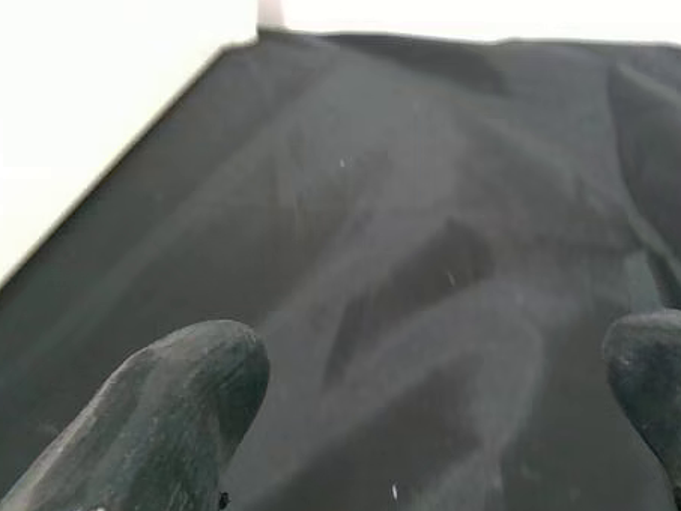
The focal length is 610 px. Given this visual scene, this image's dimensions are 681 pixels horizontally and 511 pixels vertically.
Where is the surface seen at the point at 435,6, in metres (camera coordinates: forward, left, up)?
(0.439, -0.069, 0.179)

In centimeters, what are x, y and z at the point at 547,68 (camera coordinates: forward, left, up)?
(38.5, -13.4, 12.0)

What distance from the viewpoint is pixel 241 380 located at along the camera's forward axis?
3.59 inches

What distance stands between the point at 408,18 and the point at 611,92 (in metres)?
0.162

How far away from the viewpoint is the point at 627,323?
9.4 centimetres

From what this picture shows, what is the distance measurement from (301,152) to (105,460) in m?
0.267

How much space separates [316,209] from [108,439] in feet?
0.711

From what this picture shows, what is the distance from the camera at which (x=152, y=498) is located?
0.215 feet

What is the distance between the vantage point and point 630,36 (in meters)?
0.409

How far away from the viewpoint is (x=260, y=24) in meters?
0.481

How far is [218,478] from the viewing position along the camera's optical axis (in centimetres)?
8.1

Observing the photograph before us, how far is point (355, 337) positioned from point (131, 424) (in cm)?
14.9

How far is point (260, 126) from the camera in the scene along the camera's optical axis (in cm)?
34.5

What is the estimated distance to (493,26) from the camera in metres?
0.433

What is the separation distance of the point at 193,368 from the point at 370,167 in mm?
238

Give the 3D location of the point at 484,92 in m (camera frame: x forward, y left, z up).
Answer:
(0.373, -0.090, 0.101)

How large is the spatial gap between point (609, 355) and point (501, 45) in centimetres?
36.0

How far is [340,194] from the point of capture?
0.945 feet
